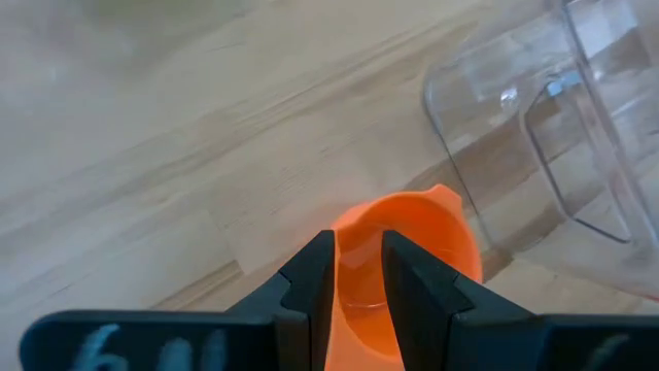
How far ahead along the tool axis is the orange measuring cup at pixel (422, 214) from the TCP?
5.9 centimeters

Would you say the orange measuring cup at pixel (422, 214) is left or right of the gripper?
Right

